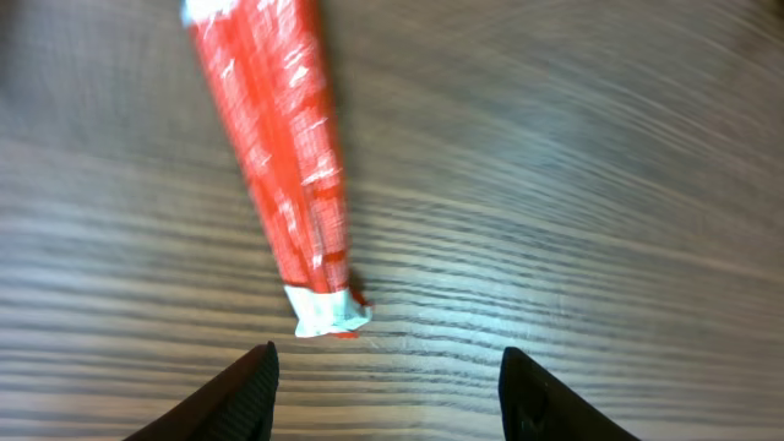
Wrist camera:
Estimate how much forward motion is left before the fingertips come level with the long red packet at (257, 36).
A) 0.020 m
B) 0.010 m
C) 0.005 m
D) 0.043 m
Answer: D
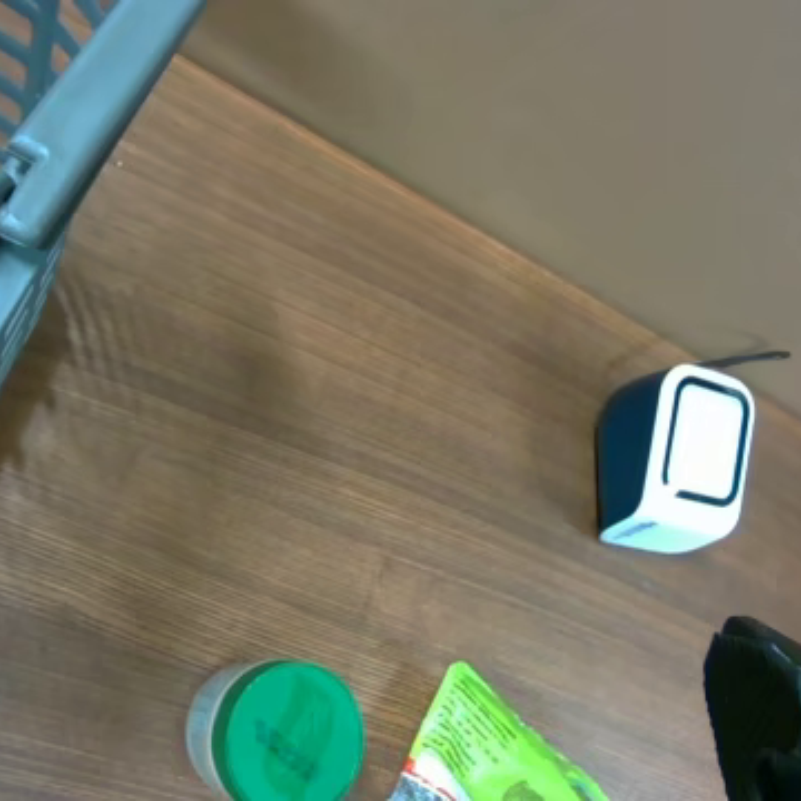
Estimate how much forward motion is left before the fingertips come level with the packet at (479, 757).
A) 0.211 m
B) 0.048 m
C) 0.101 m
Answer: A
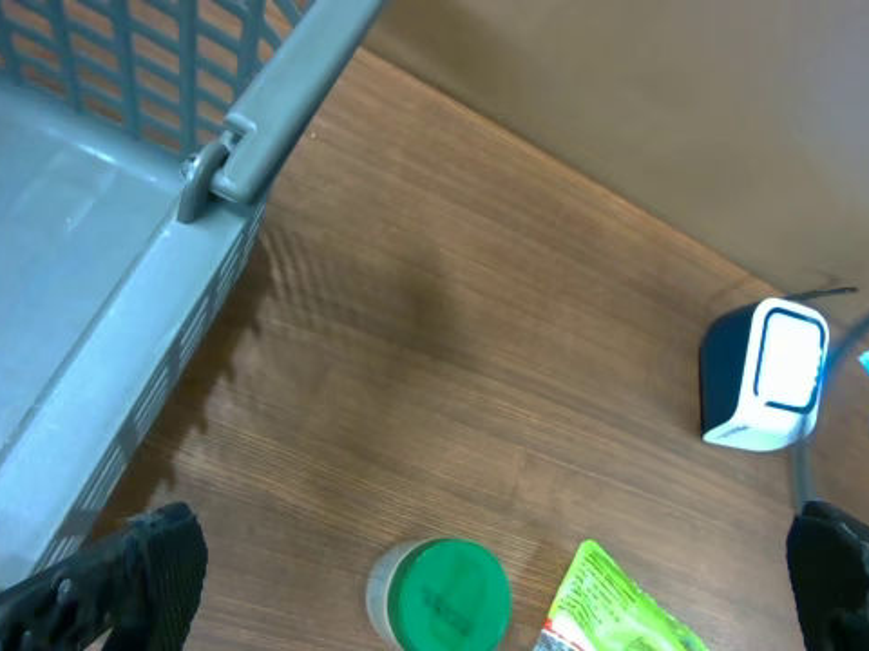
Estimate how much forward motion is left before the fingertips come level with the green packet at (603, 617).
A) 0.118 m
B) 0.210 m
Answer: B
